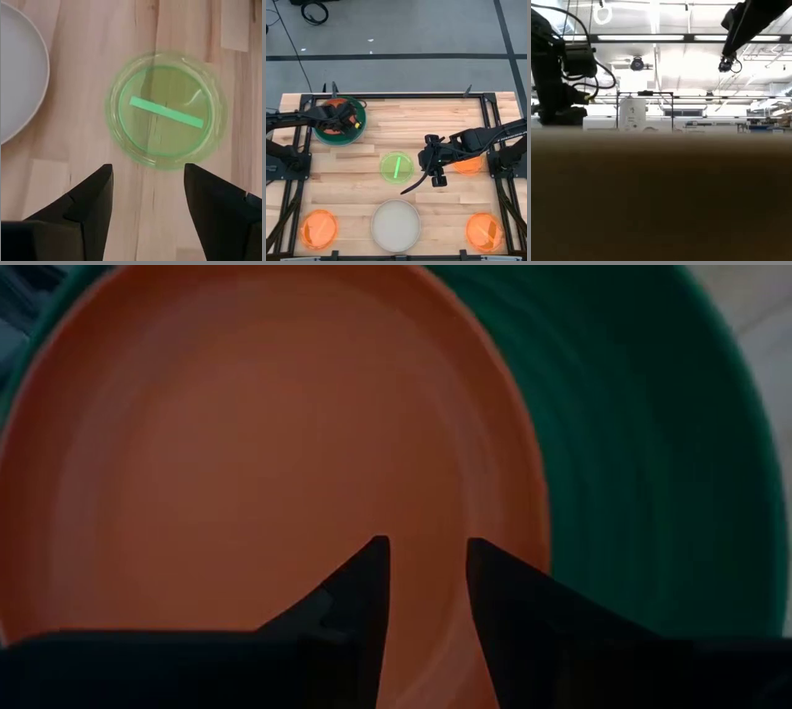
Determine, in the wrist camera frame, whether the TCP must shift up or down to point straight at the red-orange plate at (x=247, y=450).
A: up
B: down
A
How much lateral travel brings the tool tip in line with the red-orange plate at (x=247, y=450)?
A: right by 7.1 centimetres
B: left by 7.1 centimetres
B
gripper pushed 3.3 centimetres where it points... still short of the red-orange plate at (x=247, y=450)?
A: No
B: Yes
B
